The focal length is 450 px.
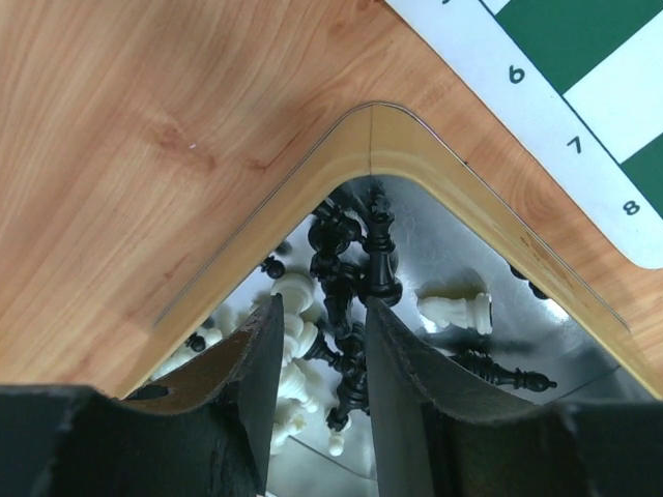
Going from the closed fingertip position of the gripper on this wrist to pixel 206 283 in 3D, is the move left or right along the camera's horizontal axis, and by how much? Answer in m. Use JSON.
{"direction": "left", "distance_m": 0.052}

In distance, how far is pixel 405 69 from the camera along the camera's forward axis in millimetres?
157

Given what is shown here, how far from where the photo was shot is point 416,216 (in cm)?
18.3

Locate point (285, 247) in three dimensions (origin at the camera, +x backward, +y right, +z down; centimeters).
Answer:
(-19.8, -2.0, 0.0)

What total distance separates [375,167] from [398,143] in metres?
0.021

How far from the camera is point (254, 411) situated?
3.18 inches

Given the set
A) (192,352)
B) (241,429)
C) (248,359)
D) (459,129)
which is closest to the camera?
(241,429)

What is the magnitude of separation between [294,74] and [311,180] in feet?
0.150

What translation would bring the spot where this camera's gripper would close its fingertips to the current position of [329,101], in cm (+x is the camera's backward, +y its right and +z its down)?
(-1.6, 0.2, -7.3)

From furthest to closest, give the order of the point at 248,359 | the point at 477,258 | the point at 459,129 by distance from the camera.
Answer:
1. the point at 477,258
2. the point at 459,129
3. the point at 248,359

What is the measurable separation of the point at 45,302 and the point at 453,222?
0.692 ft

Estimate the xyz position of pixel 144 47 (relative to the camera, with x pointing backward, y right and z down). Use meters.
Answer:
(-0.160, -0.067, -0.072)

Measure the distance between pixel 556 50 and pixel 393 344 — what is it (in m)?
0.117

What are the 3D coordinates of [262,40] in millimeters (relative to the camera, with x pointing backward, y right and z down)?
(-156, -24, -72)

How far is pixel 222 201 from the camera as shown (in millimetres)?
192

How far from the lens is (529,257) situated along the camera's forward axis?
0.480ft

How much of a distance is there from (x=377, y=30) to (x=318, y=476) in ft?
0.857

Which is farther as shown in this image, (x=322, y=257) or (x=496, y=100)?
(x=322, y=257)

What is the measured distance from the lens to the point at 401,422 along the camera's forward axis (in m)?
0.073

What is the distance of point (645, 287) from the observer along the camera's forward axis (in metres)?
0.198

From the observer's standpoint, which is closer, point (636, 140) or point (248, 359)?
point (248, 359)

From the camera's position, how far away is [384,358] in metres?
0.096

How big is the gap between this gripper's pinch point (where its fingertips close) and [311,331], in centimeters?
6.1

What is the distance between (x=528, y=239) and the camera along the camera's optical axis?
0.564ft

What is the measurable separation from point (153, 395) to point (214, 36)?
131 mm

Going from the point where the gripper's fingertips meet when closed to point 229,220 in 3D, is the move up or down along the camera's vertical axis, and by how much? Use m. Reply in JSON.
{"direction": "up", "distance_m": 0.031}

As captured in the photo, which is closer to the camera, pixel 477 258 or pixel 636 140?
pixel 636 140
